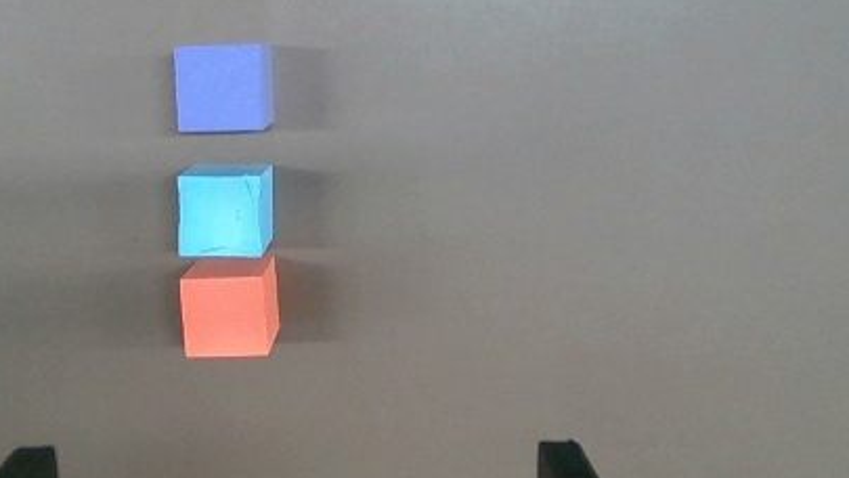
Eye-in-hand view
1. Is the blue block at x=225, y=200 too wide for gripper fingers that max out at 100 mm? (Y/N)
N
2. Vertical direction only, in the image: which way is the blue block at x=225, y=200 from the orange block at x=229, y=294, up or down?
Up
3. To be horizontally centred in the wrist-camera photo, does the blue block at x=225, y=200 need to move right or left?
Right
